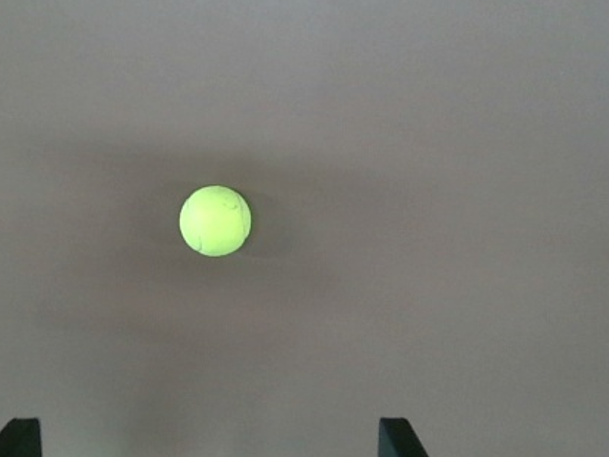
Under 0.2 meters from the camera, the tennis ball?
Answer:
No
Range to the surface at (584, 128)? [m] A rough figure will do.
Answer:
Around 0.56 meters
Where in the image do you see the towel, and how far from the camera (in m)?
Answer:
Can't see any towel
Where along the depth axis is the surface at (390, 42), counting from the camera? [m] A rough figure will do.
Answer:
Around 0.52 meters
